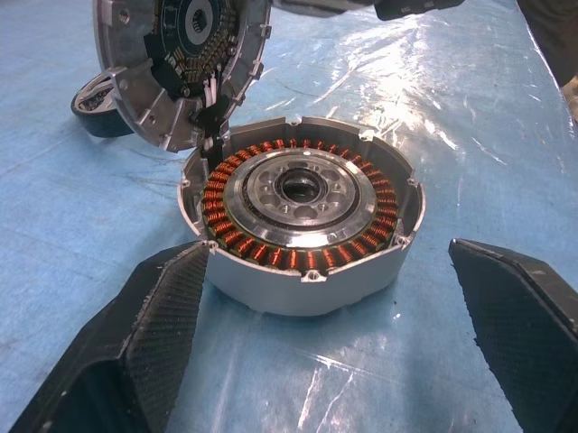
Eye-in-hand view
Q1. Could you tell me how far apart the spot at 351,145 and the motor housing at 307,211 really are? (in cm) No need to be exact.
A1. approximately 5 centimetres

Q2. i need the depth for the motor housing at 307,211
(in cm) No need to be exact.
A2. approximately 13 centimetres

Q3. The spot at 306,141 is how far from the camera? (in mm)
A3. approximately 166 millimetres

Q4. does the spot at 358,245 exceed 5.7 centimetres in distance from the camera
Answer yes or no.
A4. yes

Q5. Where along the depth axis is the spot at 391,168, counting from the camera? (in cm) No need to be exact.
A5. approximately 15 centimetres

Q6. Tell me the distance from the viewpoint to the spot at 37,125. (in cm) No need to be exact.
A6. approximately 22 centimetres

